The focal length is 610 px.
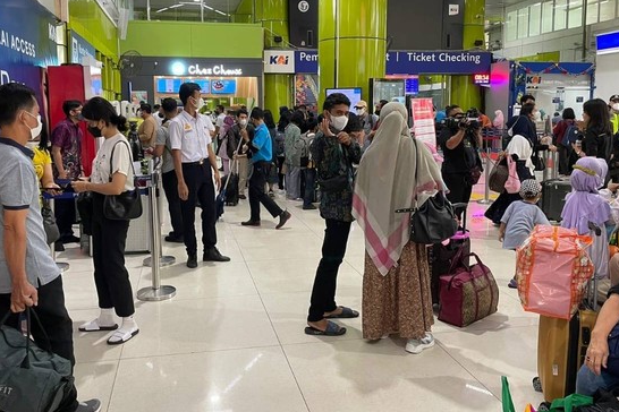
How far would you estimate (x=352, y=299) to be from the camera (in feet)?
15.3

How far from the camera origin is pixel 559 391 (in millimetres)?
2793

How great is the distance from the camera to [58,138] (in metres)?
6.13

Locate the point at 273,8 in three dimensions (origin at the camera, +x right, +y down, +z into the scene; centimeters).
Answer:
(-108, -597, 1822)

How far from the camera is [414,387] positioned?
3.18 m

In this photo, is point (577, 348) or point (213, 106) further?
point (213, 106)

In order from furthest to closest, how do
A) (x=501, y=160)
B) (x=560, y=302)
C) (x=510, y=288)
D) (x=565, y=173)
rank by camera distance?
(x=565, y=173)
(x=501, y=160)
(x=510, y=288)
(x=560, y=302)

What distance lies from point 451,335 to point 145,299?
2286 mm

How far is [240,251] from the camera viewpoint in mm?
6233

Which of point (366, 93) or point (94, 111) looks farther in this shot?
point (366, 93)

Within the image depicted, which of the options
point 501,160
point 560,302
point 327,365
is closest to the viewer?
point 560,302

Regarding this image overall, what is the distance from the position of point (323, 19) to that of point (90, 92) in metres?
5.49

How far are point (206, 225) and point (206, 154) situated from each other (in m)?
0.67

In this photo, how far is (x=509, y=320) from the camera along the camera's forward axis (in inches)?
164

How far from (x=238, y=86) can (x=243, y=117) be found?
8.71 metres

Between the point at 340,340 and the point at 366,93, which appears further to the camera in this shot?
the point at 366,93

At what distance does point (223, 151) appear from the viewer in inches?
372

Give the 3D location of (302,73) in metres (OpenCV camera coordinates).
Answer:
(-0.22, -3.85, 17.50)

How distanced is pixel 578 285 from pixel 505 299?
208 centimetres

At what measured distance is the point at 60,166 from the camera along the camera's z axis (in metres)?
6.11

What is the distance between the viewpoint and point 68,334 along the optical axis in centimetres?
269

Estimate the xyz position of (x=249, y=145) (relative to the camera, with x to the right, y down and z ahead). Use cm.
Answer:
(-77, -78, 780)

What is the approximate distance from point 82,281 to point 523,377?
11.8 feet
